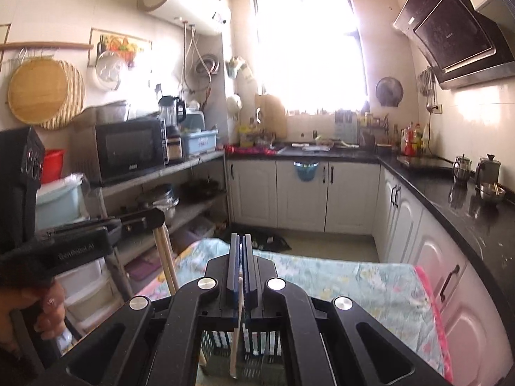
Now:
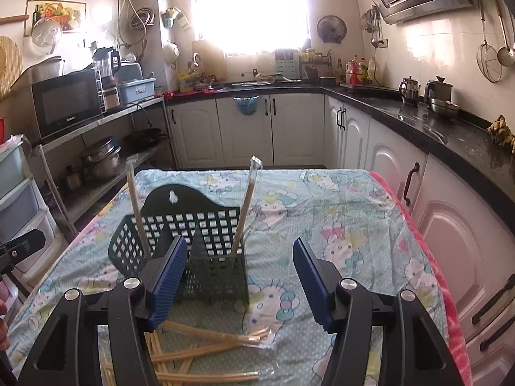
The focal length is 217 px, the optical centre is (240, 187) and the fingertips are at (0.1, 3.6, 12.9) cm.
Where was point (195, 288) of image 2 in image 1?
[252, 372]
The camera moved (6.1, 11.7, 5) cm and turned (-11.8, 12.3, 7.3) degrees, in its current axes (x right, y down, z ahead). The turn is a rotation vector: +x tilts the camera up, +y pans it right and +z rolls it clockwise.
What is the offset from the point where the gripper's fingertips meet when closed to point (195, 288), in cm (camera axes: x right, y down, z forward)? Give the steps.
In image 1: (252, 372)
Lens distortion: too large to triangulate
Estimated depth ~ 26.9 cm
Right of the camera ~ -6.0 cm
Down from the camera ~ 13.8 cm
Offset = (right, down, depth) - fingertips = (-6.0, 13.8, 26.9) - (0.1, 3.6, 12.9) = (-6.1, 10.2, 14.0) cm
If I closed now, would that point be between the fingertips? no
